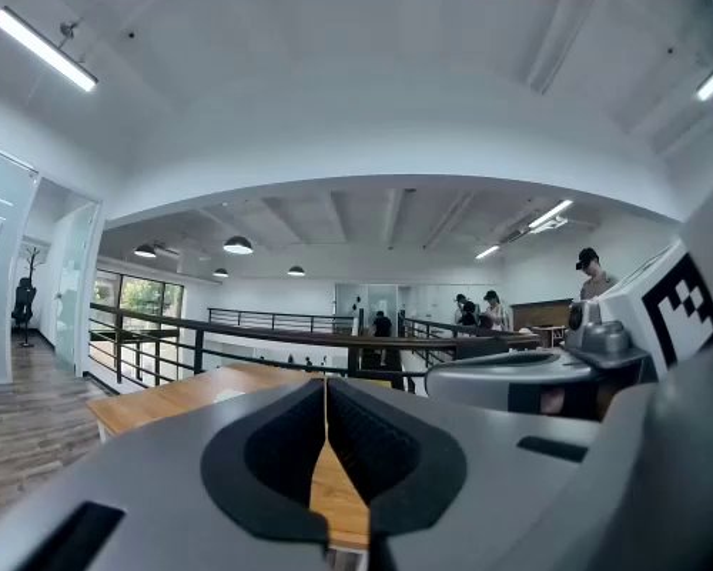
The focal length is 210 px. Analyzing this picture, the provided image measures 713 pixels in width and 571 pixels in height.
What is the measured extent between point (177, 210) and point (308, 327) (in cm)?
483.7

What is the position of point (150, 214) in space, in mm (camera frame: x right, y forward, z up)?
(-2336, 1721, 814)

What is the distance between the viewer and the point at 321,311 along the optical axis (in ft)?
20.133

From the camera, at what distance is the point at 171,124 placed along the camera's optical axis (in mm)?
1774

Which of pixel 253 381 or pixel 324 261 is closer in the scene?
pixel 253 381

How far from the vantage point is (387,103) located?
1528 mm

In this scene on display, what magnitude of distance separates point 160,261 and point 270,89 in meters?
4.963

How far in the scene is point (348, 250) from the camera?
6277mm

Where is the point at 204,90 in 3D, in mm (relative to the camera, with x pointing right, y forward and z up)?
(-1793, 1665, 2453)

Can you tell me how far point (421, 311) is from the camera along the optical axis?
608.0 cm

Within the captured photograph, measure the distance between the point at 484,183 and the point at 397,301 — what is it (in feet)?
16.122

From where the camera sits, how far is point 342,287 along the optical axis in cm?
636.5

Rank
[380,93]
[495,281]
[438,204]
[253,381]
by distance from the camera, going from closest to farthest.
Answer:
[253,381] < [380,93] < [438,204] < [495,281]

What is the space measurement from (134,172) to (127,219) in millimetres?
718

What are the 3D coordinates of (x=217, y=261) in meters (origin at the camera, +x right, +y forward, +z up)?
(-4.293, 5.788, 0.722)

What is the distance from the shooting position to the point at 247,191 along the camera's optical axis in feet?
5.197

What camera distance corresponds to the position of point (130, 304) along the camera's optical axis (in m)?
3.504

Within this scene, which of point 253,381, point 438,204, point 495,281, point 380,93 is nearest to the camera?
point 253,381

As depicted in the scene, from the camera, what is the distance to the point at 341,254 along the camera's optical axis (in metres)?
6.262

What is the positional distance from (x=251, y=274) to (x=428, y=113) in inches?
241.77

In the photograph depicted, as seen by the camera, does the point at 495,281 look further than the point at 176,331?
Yes

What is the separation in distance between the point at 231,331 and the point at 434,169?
1.927 m

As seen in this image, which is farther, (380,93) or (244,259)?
(244,259)
